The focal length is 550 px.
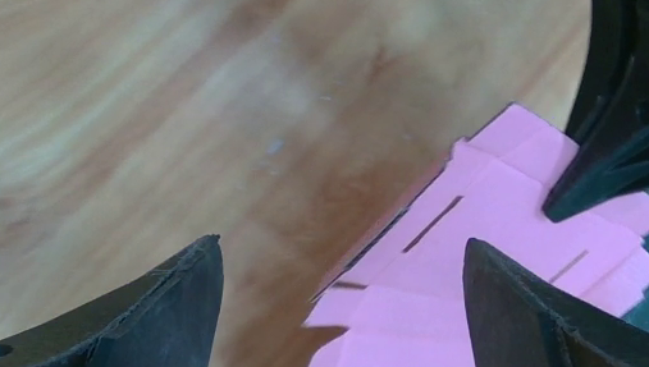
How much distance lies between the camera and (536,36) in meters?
0.34

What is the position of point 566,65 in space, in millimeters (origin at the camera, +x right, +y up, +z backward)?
(158, 77, -355)

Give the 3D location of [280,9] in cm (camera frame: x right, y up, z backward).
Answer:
(-2.2, 8.8, -28.0)

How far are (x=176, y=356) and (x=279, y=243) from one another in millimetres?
185

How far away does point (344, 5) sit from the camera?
0.29 m

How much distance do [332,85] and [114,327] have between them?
22.4 centimetres

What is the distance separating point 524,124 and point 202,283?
0.13 m

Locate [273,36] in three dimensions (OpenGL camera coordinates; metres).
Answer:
(-0.026, 0.074, -0.280)

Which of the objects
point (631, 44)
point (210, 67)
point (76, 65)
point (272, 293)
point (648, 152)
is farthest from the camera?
point (272, 293)

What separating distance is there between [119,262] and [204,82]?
0.311 ft

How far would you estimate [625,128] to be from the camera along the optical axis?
0.630 ft

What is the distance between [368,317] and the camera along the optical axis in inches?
9.70

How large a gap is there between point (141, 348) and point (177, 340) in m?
0.02

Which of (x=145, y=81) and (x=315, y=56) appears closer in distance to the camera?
(x=145, y=81)

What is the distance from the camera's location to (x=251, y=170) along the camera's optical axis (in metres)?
0.28

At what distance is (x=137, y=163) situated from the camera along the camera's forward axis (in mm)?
263

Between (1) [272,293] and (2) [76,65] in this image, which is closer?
(2) [76,65]

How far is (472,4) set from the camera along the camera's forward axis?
322 millimetres

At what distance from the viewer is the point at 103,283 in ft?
0.86

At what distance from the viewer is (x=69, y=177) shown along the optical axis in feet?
0.83

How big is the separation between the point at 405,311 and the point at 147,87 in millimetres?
159

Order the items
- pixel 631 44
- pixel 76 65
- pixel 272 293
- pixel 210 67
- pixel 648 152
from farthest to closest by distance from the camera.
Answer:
pixel 272 293
pixel 210 67
pixel 76 65
pixel 648 152
pixel 631 44
